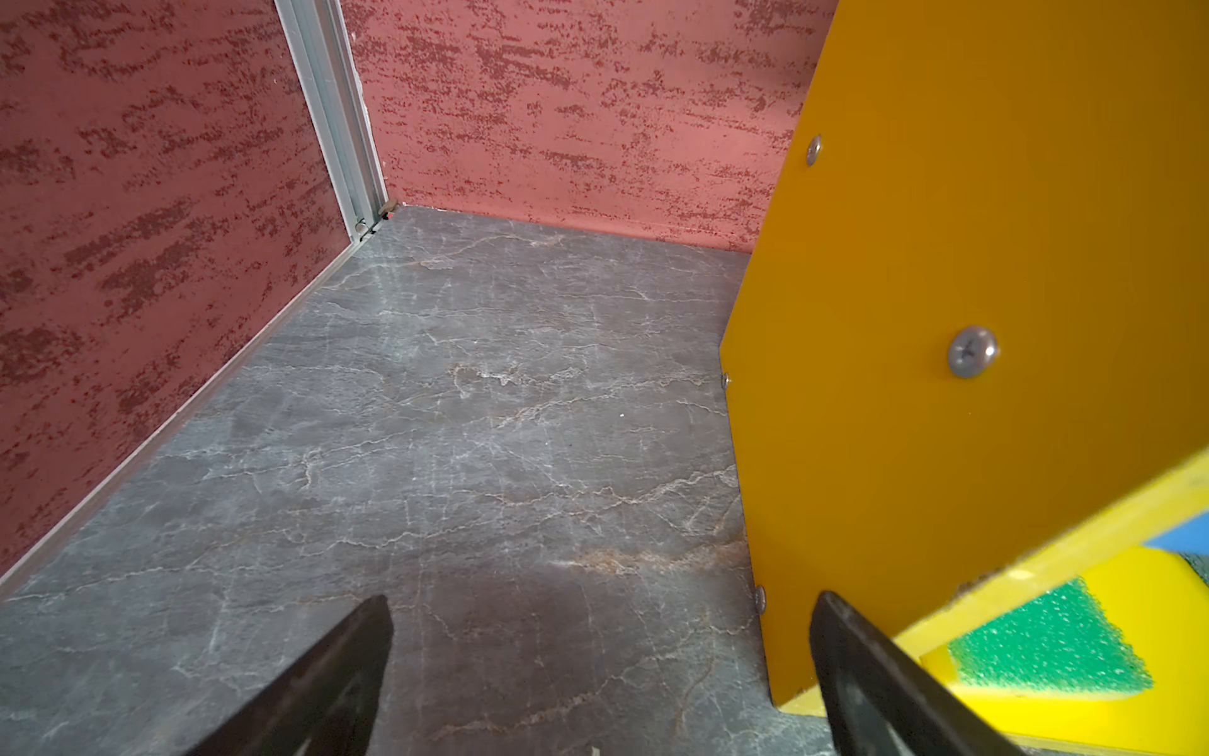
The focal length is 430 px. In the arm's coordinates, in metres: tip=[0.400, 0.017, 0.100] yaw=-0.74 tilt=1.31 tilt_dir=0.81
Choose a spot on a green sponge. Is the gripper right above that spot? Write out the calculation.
Green sponge: at (1051, 649)
Where the gripper would land: (579, 717)
Gap right in the picture ≈ 0.173 m
Gap up in the picture ≈ 0.016 m
Picture right, in the arm's axes = (cos(yaw), sin(yaw)) = (cos(-0.74), sin(-0.74)) = (0.738, -0.674)
Picture up, in the arm's axes = (-sin(yaw), cos(yaw)) = (0.674, 0.738)
Move = gap right × picture right + gap up × picture up = 0.173 × (0.738, -0.674) + 0.016 × (0.674, 0.738) = (0.138, -0.105) m
Target = tip + move = (0.400, 0.017) + (0.138, -0.105) = (0.538, -0.088) m
Length of the move = √(0.138² + (-0.105)²) = 0.173 m
Lined up (within 0.02 m)? 0.173 ≥ 0.02, so no
